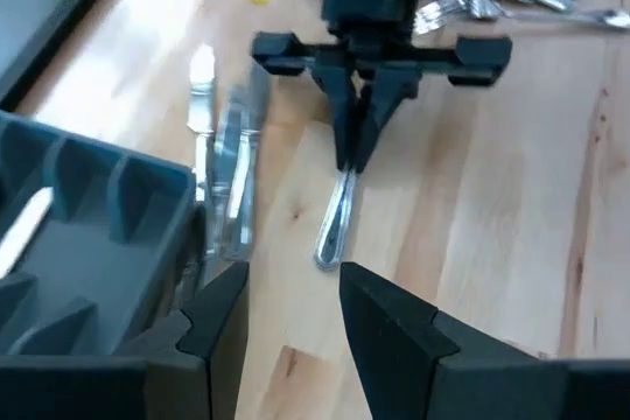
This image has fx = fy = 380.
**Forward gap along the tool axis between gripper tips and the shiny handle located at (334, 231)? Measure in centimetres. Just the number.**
16.6

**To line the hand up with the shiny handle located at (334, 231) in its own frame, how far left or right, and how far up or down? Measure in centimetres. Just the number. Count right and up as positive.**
4.2, -5.4

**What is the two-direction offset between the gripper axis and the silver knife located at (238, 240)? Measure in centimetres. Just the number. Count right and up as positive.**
-2.9, -6.3

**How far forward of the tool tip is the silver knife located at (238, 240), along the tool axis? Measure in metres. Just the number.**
0.167

